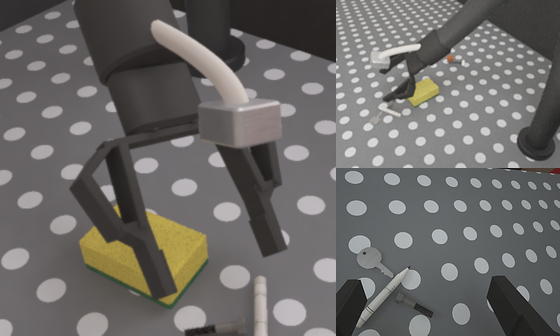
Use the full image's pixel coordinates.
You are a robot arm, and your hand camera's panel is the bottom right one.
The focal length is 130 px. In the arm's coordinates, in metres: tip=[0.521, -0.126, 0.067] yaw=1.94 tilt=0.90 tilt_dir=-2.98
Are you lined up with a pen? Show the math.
Pen: at (381, 297)
Going straight down, the gripper lands at: (410, 295)
Offset right in the picture ≈ -0.034 m
Offset up in the picture ≈ -0.003 m
Picture right, in the arm's axes = (cos(yaw), sin(yaw)) = (cos(1.94), sin(1.94)) = (-0.361, 0.933)
Picture up, in the arm's axes = (-sin(yaw), cos(yaw)) = (-0.933, -0.361)
Move = offset right × picture right + offset up × picture up = -0.034 × (-0.361, 0.933) + (-0.003) × (-0.933, -0.361) = (0.015, -0.031) m
New position = tip + move = (0.521, -0.126) + (0.015, -0.031) = (0.536, -0.157) m
Distance to move = √(0.015² + (-0.031)²) = 0.034 m
Lined up (within 0.02 m)? 0.034 ≥ 0.02, so no
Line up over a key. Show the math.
Key: at (372, 260)
Going straight down, the gripper lands at: (410, 295)
Offset right in the picture ≈ -0.049 m
Offset up in the picture ≈ 0.042 m
Picture right, in the arm's axes = (cos(yaw), sin(yaw)) = (cos(1.94), sin(1.94)) = (-0.361, 0.933)
Picture up, in the arm's axes = (-sin(yaw), cos(yaw)) = (-0.933, -0.361)
Move = offset right × picture right + offset up × picture up = -0.049 × (-0.361, 0.933) + 0.042 × (-0.933, -0.361) = (-0.021, -0.061) m
New position = tip + move = (0.521, -0.126) + (-0.021, -0.061) = (0.500, -0.187) m
Distance to move = √((-0.021)² + (-0.061)²) = 0.065 m
Lined up to begin with (within 0.02 m)? 0.065 ≥ 0.02, so no
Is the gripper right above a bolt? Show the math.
Bolt: at (412, 304)
Going straight down, the gripper lands at: (410, 295)
Offset right in the picture ≈ 0.001 m
Offset up in the picture ≈ -0.011 m
Picture right, in the arm's axes = (cos(yaw), sin(yaw)) = (cos(1.94), sin(1.94)) = (-0.361, 0.933)
Picture up, in the arm's axes = (-sin(yaw), cos(yaw)) = (-0.933, -0.361)
Move = offset right × picture right + offset up × picture up = 0.001 × (-0.361, 0.933) + (-0.011) × (-0.933, -0.361) = (0.010, 0.005) m
New position = tip + move = (0.521, -0.126) + (0.010, 0.005) = (0.531, -0.121) m
Distance to move = √(0.010² + 0.005²) = 0.011 m
Lined up (within 0.02 m)? 0.011 < 0.02, so yes
